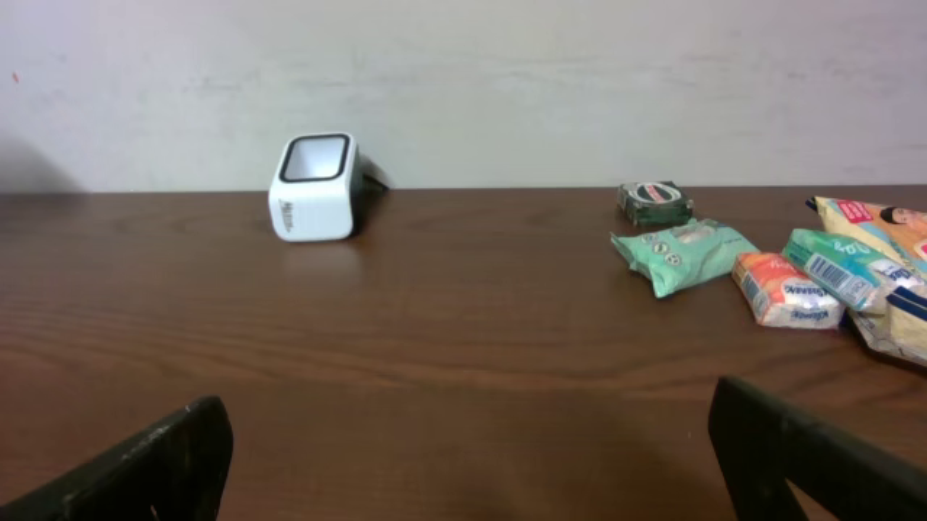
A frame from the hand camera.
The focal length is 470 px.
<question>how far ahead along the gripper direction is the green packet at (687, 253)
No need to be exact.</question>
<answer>about 11 inches</answer>
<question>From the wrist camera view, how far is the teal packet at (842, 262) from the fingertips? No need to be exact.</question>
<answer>about 14 inches</answer>
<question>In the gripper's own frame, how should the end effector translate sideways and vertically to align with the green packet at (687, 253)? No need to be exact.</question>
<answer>7 inches right; 4 inches down</answer>
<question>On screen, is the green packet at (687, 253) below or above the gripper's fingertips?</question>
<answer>above</answer>
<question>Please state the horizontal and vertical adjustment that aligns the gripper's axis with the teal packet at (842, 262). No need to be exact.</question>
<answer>11 inches right; 3 inches down</answer>
